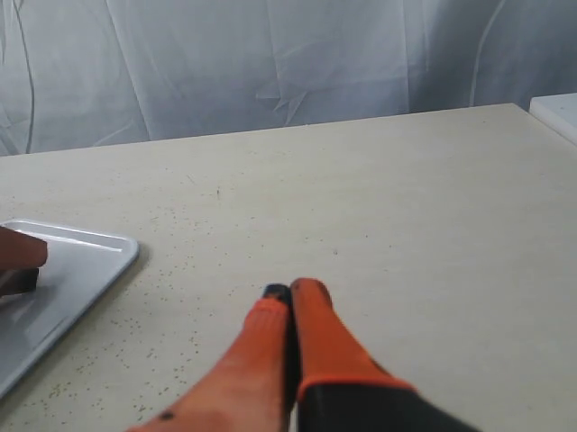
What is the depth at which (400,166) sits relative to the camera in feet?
1.738

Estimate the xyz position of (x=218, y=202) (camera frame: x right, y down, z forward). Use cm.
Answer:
(-7.7, 0.5, 49.5)

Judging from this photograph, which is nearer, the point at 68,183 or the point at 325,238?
the point at 325,238

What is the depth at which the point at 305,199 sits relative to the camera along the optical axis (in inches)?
19.12

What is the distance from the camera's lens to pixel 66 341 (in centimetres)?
33.9

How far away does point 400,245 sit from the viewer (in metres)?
0.408

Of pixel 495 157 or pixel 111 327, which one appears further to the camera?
pixel 495 157

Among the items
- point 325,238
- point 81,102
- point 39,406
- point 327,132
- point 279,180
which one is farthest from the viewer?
point 81,102

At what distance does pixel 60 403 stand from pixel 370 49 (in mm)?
601

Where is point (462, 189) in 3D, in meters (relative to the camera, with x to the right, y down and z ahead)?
(0.188, -0.009, 0.478)

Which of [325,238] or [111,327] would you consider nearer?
[111,327]

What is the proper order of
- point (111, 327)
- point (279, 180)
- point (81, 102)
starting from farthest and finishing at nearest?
1. point (81, 102)
2. point (279, 180)
3. point (111, 327)

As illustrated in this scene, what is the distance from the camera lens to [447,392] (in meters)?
0.292

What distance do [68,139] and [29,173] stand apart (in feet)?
0.575

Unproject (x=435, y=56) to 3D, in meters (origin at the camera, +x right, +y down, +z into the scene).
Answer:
(0.231, -0.221, 0.697)

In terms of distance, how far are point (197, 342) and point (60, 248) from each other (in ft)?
0.626

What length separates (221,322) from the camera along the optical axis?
1.138 ft

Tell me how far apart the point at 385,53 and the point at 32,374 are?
61.1 centimetres

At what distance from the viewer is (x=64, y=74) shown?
68.6cm

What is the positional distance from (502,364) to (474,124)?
0.384 metres

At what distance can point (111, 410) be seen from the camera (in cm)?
29.1

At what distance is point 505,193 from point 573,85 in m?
0.405

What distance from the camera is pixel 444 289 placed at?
14.29 inches
